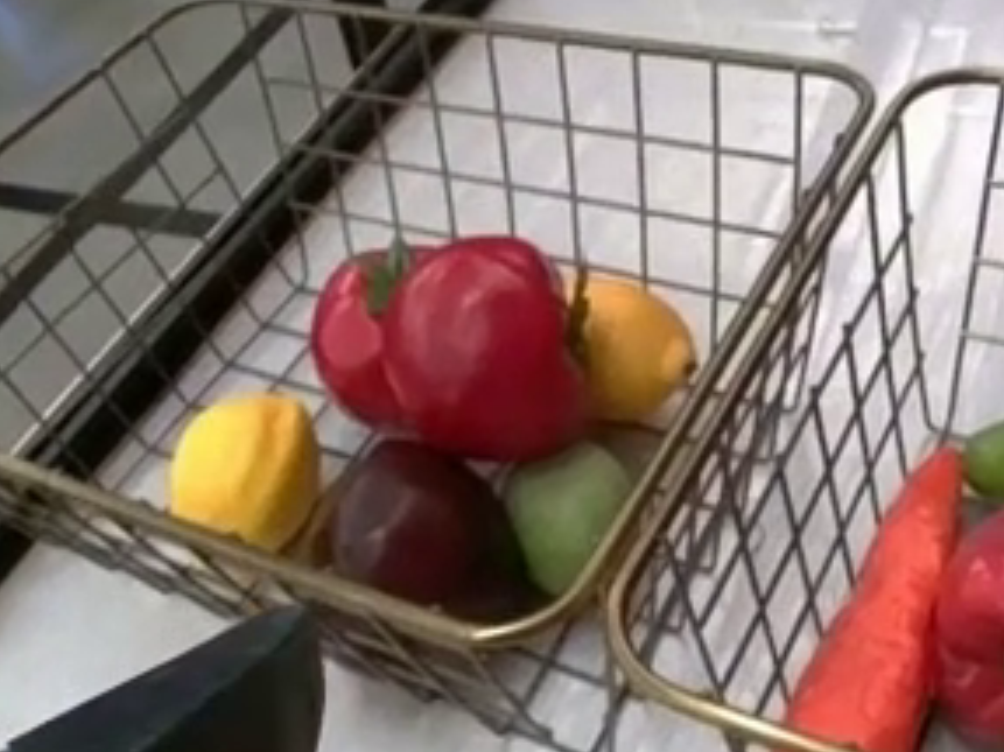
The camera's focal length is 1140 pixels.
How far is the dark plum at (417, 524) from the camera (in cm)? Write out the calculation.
Physical span ≈ 6.0 cm
Edges: (340, 494), (518, 565)
Span in the image = √((518 - 340)² + (565 - 494)²) = 192 px
Distance = focal length × physical span / span in the image = 1140 × 6.0 / 192 = 35.6 cm
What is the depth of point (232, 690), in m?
0.085
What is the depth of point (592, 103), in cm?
58.6
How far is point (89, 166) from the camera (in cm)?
232.3
